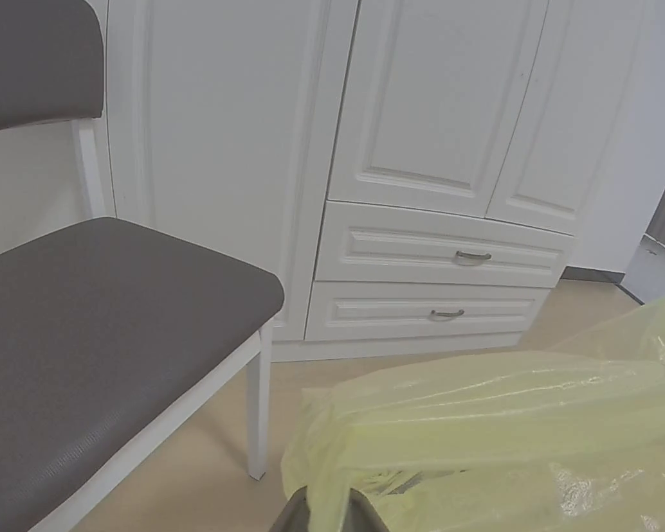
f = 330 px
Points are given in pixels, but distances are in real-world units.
Say how far the point at (501, 143) is from the point at (250, 101). No need to be exact. -> Approximately 21 inches
closer one? the point at (293, 224) / the point at (83, 163) -> The point at (83, 163)
Is the camera closer to the point at (316, 335) than to the point at (501, 143)? True or false? -> False
What is the distance between the camera and the point at (250, 101)? No need to be exact. -> Approximately 21 inches
If you measured from the camera, would the point at (249, 530) or the point at (53, 311) be closer? -> The point at (53, 311)
Can you measure the point at (316, 335) to the point at (249, 530)? No need to be exact. -> Approximately 19 inches
Not the pixel distance, the real one: how far is the point at (53, 311) from the point at (293, 224)? No need to be exact. -> Approximately 18 inches
